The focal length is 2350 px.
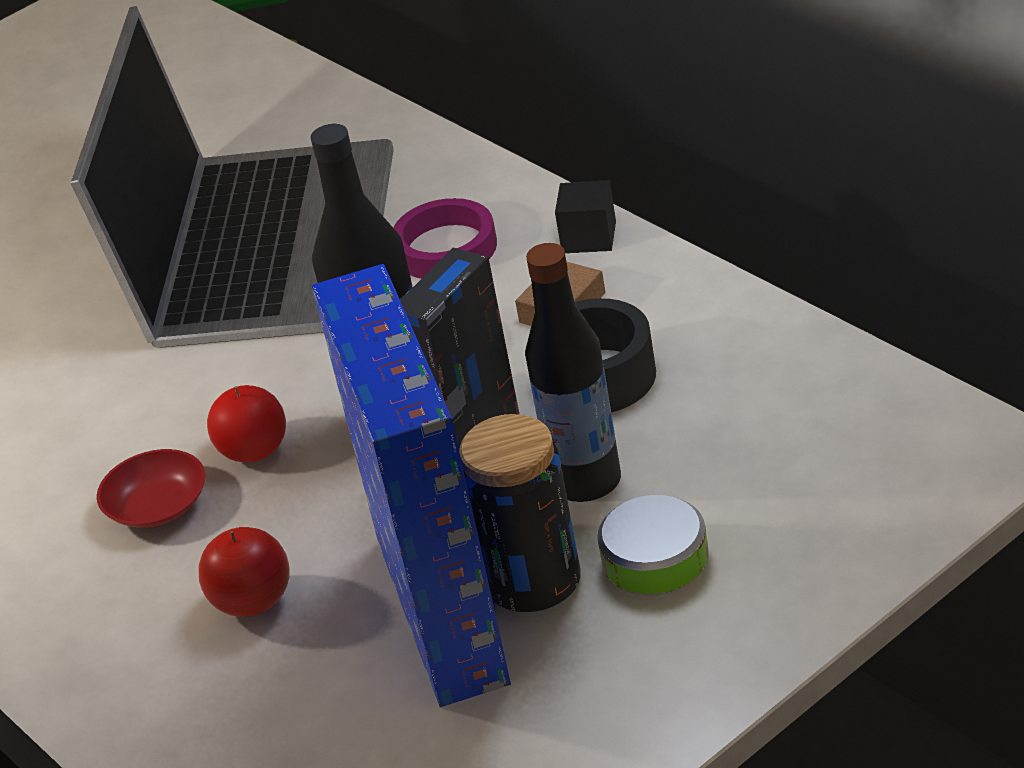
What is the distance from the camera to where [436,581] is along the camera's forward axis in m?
1.700

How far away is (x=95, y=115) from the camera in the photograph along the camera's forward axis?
2.149 m

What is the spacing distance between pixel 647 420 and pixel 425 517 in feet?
1.261

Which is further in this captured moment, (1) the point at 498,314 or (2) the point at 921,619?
(2) the point at 921,619

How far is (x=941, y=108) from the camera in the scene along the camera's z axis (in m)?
2.145

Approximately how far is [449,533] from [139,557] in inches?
15.42

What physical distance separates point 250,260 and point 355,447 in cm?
46.4

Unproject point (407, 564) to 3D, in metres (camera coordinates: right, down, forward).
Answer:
(-0.075, 0.129, 1.683)

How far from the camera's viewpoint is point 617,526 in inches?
72.82

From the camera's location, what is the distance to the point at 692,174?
2510 mm

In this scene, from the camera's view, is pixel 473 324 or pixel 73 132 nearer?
pixel 473 324

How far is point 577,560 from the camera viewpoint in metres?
1.843

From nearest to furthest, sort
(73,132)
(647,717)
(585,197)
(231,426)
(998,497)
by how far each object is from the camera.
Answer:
1. (647,717)
2. (998,497)
3. (231,426)
4. (585,197)
5. (73,132)

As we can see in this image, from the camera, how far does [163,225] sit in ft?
7.399

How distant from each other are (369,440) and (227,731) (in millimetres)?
295

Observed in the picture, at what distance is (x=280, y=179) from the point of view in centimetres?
235.1

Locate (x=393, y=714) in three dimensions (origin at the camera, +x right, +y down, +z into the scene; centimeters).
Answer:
(-9.0, 25.0, 177.8)

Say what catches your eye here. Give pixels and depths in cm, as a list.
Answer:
- can [653,544]: 182.7 cm
- jar [521,512]: 176.7 cm
